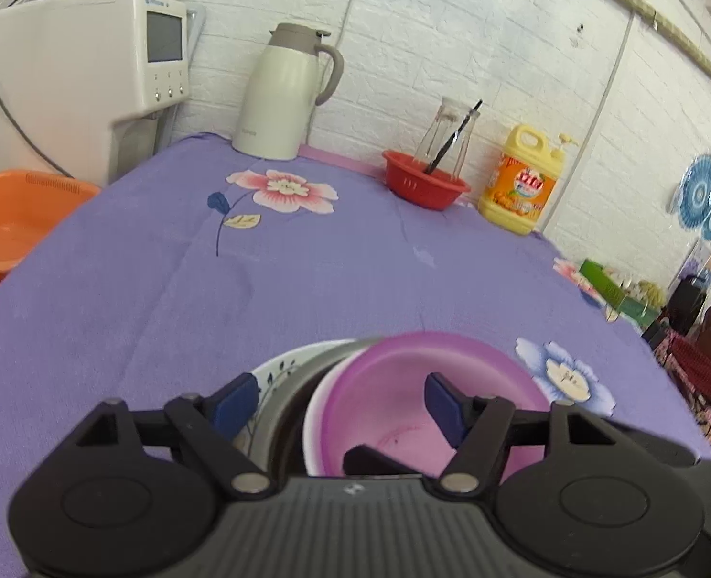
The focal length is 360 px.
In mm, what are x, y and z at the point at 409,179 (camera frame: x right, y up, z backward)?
(96, 193, -607)

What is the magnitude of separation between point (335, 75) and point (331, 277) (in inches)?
15.86

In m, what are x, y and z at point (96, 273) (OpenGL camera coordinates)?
(-0.205, 0.013, -0.229)

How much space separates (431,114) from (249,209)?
1.663ft

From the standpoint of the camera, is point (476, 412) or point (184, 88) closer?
point (476, 412)

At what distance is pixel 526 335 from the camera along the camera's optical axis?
0.371m

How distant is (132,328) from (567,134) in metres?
0.961

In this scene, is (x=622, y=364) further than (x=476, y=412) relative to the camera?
Yes

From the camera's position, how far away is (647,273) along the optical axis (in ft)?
3.303

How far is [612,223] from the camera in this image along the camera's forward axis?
882 millimetres

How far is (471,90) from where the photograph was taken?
67.0cm

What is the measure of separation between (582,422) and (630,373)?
1.500 ft

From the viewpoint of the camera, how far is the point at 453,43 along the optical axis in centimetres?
60.7

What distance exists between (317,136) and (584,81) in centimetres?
68.6

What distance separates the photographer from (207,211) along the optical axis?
36.2cm

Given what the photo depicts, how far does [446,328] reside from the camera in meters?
0.327

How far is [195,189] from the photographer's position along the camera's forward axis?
0.400 meters

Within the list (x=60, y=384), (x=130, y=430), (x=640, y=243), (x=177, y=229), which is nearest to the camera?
(x=130, y=430)

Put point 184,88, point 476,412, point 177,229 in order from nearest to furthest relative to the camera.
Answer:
point 476,412 → point 177,229 → point 184,88

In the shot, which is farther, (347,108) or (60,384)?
(347,108)

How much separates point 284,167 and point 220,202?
0.229 metres

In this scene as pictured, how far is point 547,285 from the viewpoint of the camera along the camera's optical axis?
0.534 meters

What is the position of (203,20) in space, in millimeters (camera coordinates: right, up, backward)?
(-312, 549, -526)
